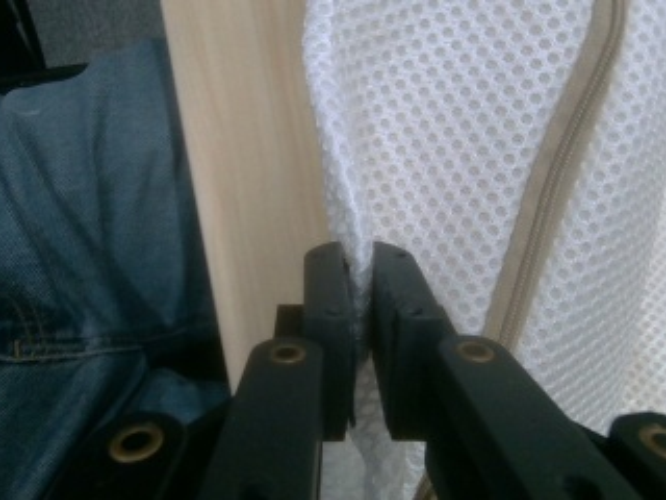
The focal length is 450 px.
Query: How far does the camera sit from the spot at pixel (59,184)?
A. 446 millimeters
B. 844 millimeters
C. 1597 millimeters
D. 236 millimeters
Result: D
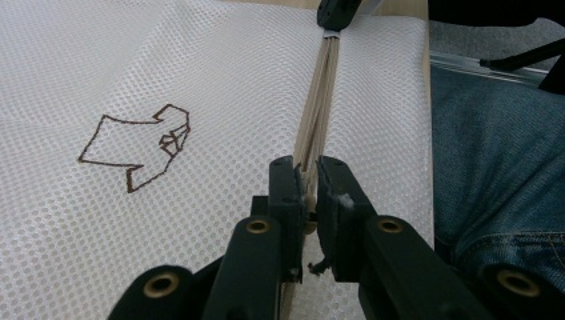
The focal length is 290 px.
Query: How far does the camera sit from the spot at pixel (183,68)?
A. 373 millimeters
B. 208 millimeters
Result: B
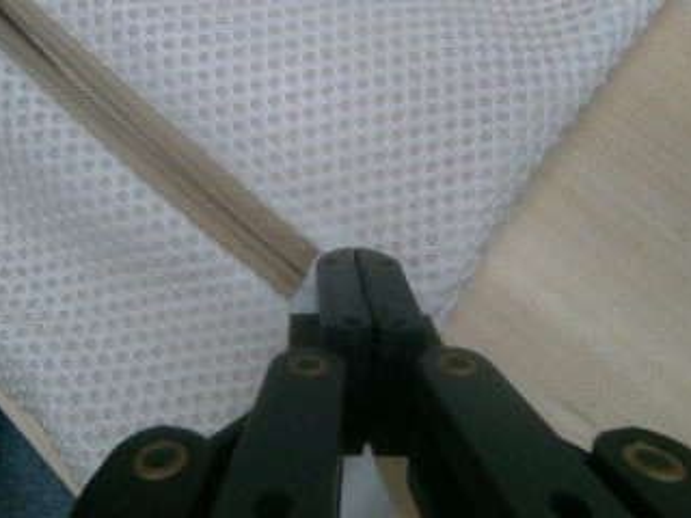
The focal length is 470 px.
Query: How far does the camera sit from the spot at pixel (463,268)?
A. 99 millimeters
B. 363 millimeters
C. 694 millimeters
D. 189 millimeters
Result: A
